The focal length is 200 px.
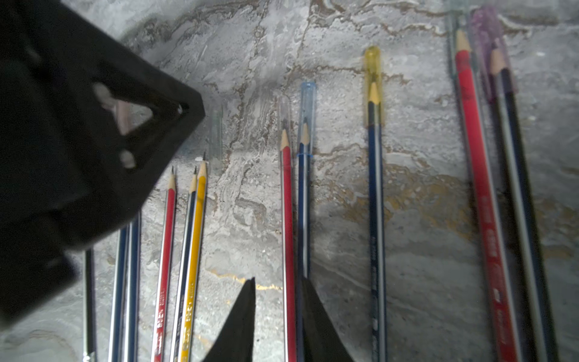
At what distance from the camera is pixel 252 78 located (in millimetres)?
160

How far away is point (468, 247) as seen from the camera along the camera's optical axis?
3.86 inches

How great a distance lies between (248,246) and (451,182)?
12.4 cm

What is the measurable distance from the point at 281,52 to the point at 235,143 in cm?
7.3

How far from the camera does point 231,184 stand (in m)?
0.152

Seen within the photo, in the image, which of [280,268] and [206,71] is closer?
[280,268]

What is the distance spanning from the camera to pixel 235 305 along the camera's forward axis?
77mm

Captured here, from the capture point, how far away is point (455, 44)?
11.1 cm

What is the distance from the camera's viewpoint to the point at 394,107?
0.120 m

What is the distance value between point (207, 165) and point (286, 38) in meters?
0.110

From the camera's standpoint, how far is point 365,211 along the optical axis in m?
0.117

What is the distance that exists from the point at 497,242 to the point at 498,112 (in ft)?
0.194

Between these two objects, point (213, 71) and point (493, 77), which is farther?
point (213, 71)

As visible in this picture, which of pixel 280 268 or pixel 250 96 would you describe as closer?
pixel 280 268

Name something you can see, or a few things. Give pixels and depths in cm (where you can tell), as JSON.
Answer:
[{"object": "capped red pencil", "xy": [287, 219], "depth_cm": 12.9}, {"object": "yellow pencil", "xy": [194, 244], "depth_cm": 14.9}, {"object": "clear cap", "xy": [216, 134]}]

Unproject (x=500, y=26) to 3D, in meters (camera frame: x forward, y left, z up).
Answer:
(0.107, -0.117, 0.074)

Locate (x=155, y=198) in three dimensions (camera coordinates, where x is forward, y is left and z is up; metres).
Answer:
(0.177, 0.109, -0.017)

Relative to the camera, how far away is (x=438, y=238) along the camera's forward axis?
0.103 metres
